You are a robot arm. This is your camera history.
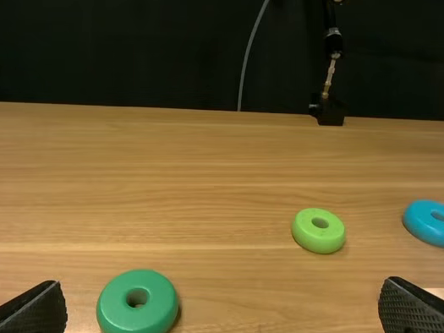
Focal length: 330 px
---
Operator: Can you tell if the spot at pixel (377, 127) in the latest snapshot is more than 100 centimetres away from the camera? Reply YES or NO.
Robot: NO
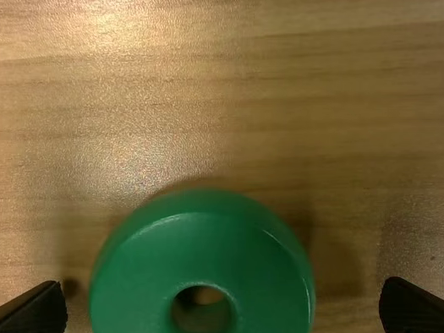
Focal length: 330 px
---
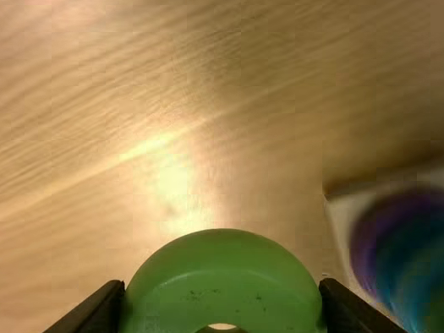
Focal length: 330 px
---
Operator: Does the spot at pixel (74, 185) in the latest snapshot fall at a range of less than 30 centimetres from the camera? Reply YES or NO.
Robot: YES
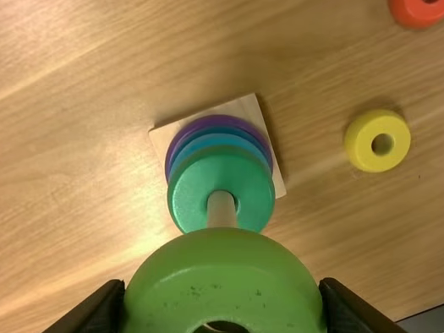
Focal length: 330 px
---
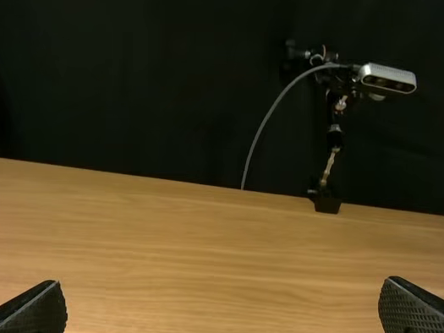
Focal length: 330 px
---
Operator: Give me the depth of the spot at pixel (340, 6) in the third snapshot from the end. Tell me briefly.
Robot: Its depth is about 18.3 centimetres.
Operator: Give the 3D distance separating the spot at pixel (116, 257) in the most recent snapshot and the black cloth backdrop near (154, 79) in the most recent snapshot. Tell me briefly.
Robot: Around 38.1 centimetres, point to point.
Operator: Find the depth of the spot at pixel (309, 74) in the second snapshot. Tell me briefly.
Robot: The depth is 8.9 centimetres.
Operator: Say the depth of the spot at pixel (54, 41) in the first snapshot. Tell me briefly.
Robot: It's about 62.6 centimetres away.
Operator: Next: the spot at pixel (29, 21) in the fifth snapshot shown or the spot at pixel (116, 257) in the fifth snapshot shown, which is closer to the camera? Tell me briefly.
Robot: The spot at pixel (116, 257) in the fifth snapshot shown is nearer the lens.
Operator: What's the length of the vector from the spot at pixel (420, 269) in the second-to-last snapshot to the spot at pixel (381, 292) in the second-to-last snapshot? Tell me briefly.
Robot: They're about 4.2 centimetres apart.
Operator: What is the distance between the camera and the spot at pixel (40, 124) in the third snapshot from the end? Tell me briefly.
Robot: 20.6 centimetres.
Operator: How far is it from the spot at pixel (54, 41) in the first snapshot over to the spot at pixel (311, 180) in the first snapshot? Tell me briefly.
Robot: Estimated: 53.9 centimetres.
